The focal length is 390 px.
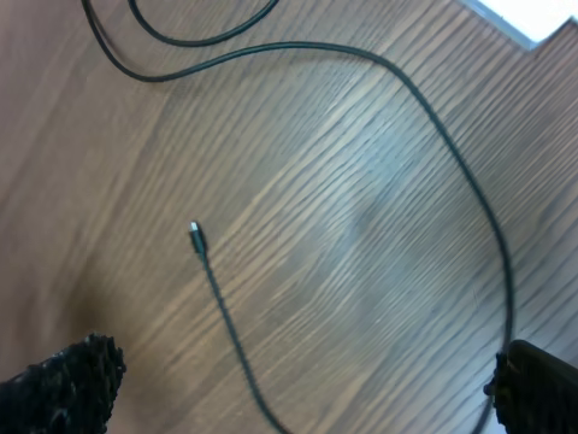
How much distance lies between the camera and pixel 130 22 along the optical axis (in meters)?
0.355

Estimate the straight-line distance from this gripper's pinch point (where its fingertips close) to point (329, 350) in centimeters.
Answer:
24.0

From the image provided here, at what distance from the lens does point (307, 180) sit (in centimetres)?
31.4

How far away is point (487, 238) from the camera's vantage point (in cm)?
27.3

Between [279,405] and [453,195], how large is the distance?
229 mm

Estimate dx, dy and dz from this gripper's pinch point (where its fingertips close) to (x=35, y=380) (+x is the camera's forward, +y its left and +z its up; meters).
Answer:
(-0.023, 0.051, 0.005)

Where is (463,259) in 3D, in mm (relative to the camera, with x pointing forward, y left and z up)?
(280, -128, -32)

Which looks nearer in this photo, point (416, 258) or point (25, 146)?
point (416, 258)

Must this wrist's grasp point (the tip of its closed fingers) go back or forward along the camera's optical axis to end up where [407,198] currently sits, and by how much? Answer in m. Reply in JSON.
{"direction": "forward", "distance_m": 0.194}

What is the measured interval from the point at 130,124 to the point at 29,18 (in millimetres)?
155

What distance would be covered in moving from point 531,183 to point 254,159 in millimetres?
210

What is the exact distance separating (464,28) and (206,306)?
0.997ft

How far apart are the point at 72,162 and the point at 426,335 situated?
0.360 meters

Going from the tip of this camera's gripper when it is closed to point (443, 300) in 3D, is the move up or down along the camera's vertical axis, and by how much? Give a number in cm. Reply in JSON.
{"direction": "down", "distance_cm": 2.9}

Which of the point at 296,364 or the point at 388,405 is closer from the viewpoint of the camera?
the point at 388,405

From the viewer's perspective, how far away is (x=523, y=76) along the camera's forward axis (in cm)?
25.6

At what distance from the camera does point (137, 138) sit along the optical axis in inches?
14.31

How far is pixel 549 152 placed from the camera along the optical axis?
0.255 m

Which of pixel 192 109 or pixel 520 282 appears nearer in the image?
pixel 520 282

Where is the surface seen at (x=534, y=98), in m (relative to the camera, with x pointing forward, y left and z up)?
(0.255, -0.168, 0.081)

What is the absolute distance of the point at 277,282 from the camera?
13.02 inches

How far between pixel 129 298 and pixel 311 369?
0.612 ft

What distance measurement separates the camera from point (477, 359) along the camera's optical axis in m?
0.282

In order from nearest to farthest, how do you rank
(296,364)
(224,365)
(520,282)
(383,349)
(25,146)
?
(520,282) → (383,349) → (296,364) → (224,365) → (25,146)

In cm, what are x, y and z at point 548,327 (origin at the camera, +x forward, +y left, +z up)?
(26.5, -18.5, -7.8)

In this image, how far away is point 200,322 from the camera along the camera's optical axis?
0.359 m

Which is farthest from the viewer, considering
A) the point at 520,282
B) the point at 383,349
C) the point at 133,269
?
the point at 133,269
